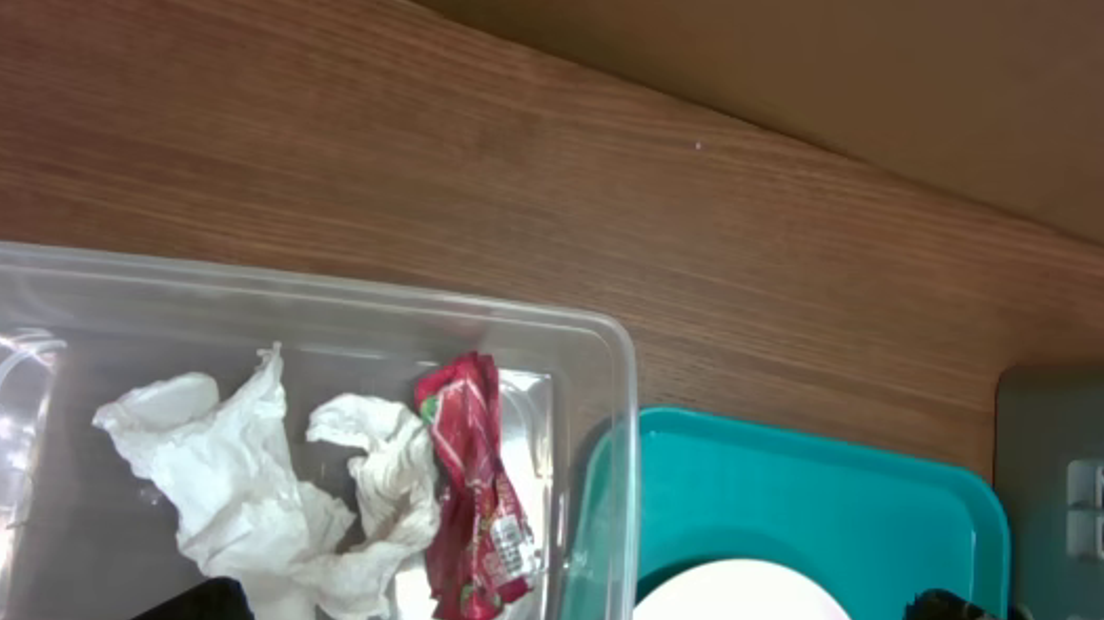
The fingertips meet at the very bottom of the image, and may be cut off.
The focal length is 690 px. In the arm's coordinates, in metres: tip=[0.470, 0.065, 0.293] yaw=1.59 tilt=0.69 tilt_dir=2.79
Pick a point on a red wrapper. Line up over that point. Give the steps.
Red wrapper: pixel (482, 551)
Spot straight below the gripper: (432, 530)
Error right in the image ≈ 0.026 m
Error up in the image ≈ -0.010 m
Image right, in the arm's axes = (cos(yaw), sin(yaw)) = (cos(1.59), sin(1.59)) = (-0.019, 1.000)
Image up, in the arm's axes = (-sin(yaw), cos(yaw)) = (-1.000, -0.019)
Move = error right × image right + error up × image up = 0.026 × (-0.019, 1.000) + (-0.010) × (-1.000, -0.019) = (0.010, 0.026) m
New position = tip + move = (0.470, 0.065) + (0.010, 0.026) = (0.480, 0.091) m
Distance to move = √(0.010² + 0.026²) = 0.028 m
Lined up before moving (within 0.02 m)? 0.028 ≥ 0.02, so no
